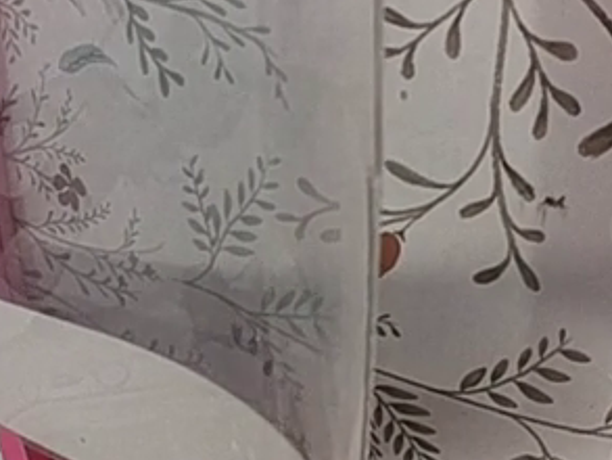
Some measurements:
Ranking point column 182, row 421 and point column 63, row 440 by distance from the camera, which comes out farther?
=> point column 63, row 440
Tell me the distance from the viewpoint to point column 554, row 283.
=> about 12.6cm
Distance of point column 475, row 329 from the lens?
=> about 13.8cm
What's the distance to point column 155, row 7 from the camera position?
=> about 16.3cm
